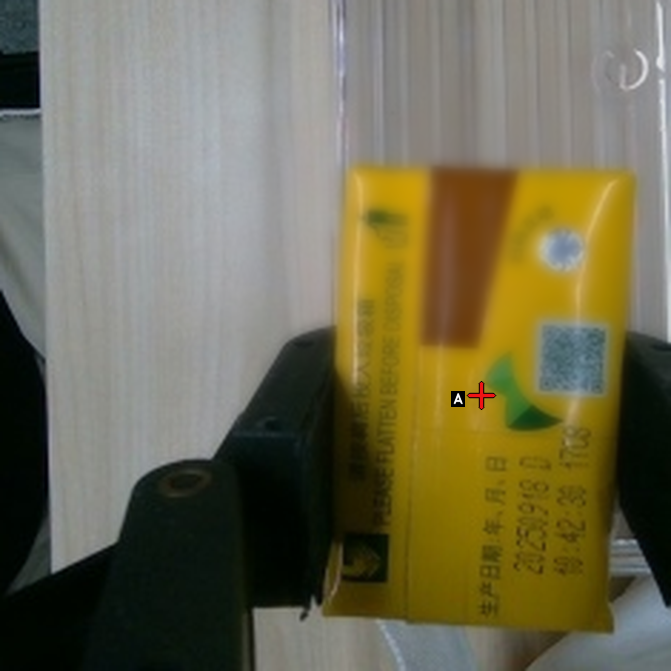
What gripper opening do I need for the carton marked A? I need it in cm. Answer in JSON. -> {"answer_cm": 3.2}
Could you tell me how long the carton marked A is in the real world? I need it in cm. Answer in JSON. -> {"answer_cm": 5.1}
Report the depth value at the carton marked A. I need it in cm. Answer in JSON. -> {"answer_cm": 6.9}
